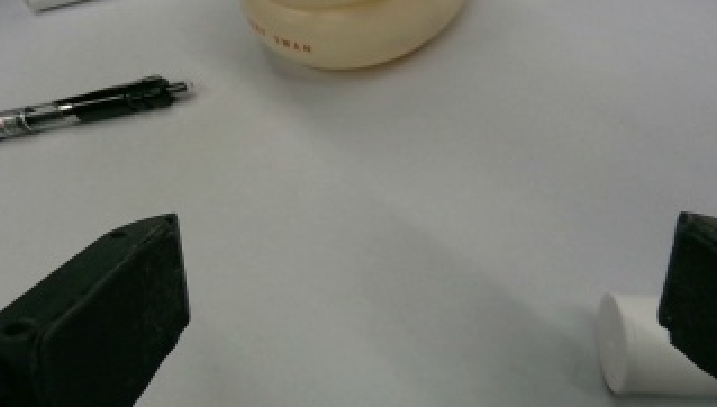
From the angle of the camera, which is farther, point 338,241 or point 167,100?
point 167,100

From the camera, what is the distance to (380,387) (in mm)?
141

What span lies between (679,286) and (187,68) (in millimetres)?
218

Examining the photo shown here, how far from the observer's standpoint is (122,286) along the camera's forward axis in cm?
7.2

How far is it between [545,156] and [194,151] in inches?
5.41

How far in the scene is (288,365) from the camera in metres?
0.150

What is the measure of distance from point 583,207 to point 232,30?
7.12 inches

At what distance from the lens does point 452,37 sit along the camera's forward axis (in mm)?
208

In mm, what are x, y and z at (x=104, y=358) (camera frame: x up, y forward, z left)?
(-21, 68, 35)

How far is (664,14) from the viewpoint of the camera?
19.1 centimetres

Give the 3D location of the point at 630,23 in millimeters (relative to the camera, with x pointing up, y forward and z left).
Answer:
(73, 191, -110)

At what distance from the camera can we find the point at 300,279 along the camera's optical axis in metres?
0.164

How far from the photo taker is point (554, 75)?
0.186 m

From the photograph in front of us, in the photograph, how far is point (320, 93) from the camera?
8.11 inches

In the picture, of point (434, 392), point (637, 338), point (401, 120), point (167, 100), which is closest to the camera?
point (637, 338)

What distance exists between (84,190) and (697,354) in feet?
0.698

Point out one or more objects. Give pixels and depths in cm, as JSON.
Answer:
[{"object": "black pen", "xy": [48, 115], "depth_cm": 22.2}, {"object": "small white cylinder", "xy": [648, 358], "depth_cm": 11.2}, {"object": "grey table", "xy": [441, 219], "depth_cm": 16.4}]

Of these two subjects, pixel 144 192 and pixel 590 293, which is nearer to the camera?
pixel 590 293
